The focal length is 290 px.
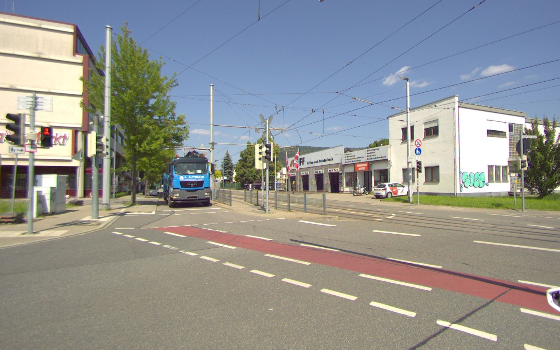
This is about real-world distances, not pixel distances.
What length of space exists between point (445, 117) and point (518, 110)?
9998 mm

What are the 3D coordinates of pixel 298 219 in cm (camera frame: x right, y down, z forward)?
(63, 153, 1081)

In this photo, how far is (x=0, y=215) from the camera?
8.97m

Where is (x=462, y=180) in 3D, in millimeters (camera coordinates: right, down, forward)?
(16452, 329, 26142)

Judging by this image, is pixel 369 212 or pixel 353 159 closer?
pixel 369 212

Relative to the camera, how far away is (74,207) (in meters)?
14.4

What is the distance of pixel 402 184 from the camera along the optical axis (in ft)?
92.3

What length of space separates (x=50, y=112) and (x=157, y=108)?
21.4 m

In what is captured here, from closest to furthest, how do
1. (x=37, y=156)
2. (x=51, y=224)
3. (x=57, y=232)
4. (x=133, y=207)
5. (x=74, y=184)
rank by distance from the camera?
(x=57, y=232) → (x=51, y=224) → (x=133, y=207) → (x=37, y=156) → (x=74, y=184)

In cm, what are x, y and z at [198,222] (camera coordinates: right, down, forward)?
(-297, 154, 1020)

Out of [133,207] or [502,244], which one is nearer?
[502,244]

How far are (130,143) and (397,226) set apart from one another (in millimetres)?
16542

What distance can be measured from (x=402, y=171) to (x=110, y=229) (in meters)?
29.5

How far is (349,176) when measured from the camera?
40.7 meters

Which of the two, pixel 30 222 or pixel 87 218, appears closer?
pixel 30 222

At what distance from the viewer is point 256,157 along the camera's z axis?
17.1m

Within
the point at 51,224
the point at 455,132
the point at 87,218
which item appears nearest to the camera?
the point at 51,224

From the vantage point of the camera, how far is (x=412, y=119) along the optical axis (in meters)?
29.8

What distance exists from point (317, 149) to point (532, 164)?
1162 inches

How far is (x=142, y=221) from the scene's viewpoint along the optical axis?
10.3 metres

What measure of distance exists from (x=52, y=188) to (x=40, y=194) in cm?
65

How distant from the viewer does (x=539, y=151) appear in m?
22.0

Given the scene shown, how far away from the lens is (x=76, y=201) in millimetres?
17545
